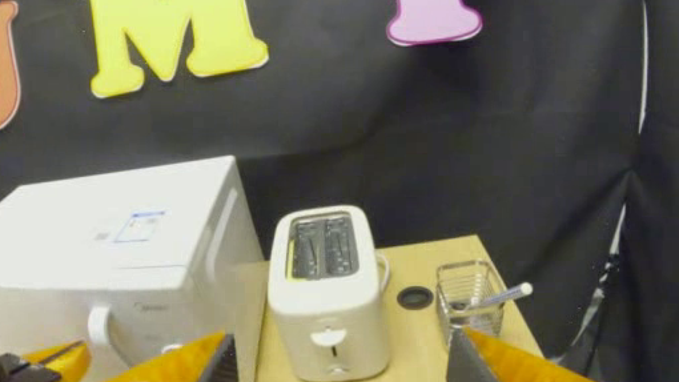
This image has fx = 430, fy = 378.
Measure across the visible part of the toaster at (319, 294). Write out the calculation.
Actual size ≈ 12.5 cm
Opposite edges: (268, 295), (383, 293)
Size in pixels = √((383 − 268)² + (295 − 293)²) = 115 px
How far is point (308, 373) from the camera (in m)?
0.471
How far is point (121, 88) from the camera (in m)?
0.758
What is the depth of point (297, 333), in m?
0.437
